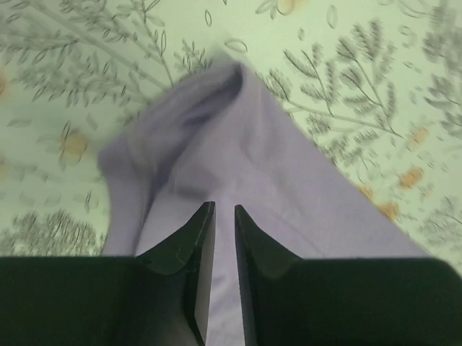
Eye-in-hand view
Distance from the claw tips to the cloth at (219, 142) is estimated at 4 centimetres.
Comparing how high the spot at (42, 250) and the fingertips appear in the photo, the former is lower.
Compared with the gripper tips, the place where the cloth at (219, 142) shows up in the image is higher.
